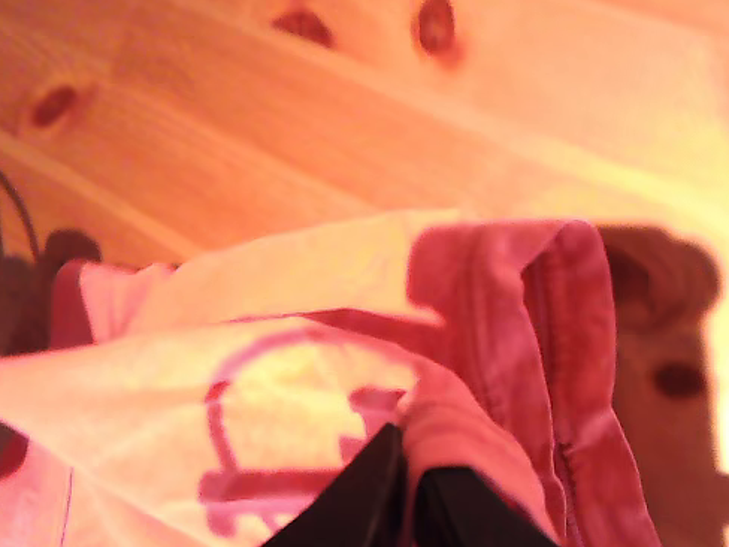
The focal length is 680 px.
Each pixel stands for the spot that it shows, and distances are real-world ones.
- For the log: distance between pixel (560, 199) and pixel (655, 386)? Use a full sentence.
- The distance from pixel (560, 199) to pixel (655, 386) is 0.067 m.
- Pixel (523, 520) vs pixel (84, 112): is the first one nearer the camera? Reply YES or NO.
- YES
- Give me the depth of pixel (499, 145). Use a full sentence.
- The camera is separated from pixel (499, 145) by 0.238 m.
- Report the depth value at pixel (655, 386). Use a full sentence.
- The image puts pixel (655, 386) at a depth of 0.206 m.
- Pixel (232, 76) and pixel (684, 432): which one is nearer to the camera? Use a full sentence.
- Between pixel (232, 76) and pixel (684, 432), the one more in the foreground is pixel (684, 432).
- Tell me if pixel (560, 199) is nearer to the camera than 0.3 m. Reply YES or NO.
- YES
